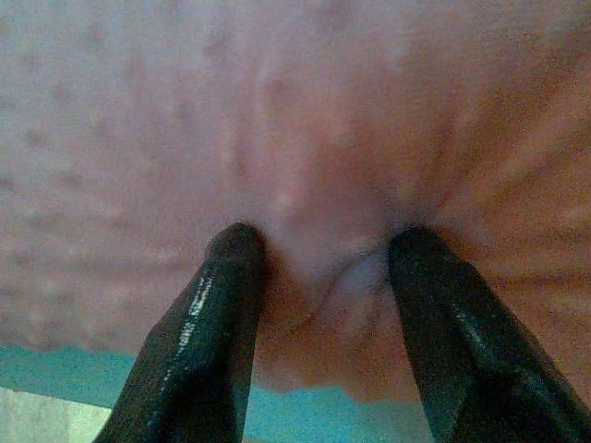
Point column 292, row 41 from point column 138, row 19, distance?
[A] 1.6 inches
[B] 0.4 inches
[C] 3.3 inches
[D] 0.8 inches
A
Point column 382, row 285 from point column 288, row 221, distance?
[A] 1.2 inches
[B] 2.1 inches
A
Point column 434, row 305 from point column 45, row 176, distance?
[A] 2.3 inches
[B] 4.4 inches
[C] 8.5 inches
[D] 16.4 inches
B
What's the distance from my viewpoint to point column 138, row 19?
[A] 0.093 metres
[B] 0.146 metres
A
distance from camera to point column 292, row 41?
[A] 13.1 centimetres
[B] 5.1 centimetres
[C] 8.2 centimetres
C
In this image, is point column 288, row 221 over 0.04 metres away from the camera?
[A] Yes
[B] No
A
